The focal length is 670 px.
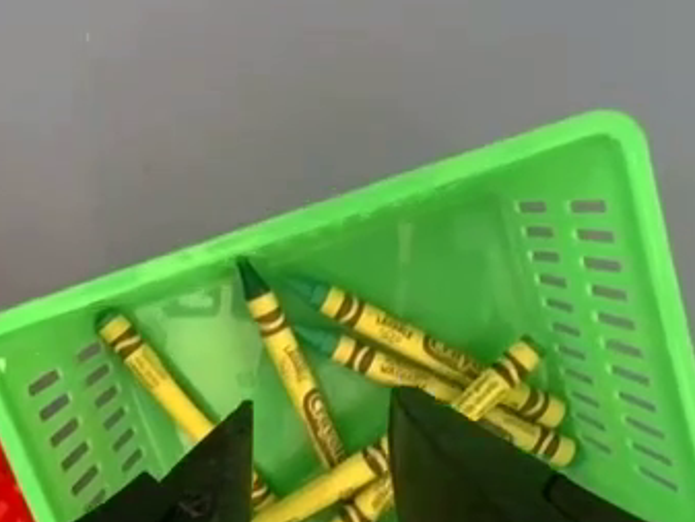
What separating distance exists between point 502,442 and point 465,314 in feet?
0.390

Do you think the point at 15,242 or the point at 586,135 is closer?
the point at 586,135

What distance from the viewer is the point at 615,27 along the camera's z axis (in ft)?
0.654

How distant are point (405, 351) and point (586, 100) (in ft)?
0.284

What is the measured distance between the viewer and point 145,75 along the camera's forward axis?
0.190m

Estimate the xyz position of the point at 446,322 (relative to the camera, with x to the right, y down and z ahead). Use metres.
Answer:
(0.028, 0.019, 0.204)

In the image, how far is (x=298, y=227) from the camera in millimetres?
141

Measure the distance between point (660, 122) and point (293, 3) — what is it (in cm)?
10.8

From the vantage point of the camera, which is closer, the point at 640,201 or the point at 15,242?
the point at 640,201

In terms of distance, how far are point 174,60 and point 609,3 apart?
12.1cm

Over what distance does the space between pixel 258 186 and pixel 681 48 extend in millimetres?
122

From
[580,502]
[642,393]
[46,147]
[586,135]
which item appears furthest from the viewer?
[46,147]

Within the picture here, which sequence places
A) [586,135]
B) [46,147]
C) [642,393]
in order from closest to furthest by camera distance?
[586,135] → [642,393] → [46,147]

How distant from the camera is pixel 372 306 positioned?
195 mm

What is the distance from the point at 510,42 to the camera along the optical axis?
198 millimetres

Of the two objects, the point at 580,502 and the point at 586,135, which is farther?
the point at 586,135

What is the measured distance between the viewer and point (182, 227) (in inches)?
7.74

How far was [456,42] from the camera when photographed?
0.644 feet

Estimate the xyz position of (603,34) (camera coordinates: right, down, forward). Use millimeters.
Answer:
(69, -62, 199)

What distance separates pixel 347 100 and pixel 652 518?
0.138 metres

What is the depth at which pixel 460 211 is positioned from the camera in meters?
0.199

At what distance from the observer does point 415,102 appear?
0.197 m

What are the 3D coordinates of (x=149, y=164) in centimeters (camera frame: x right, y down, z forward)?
(-5.9, -2.9, 19.3)
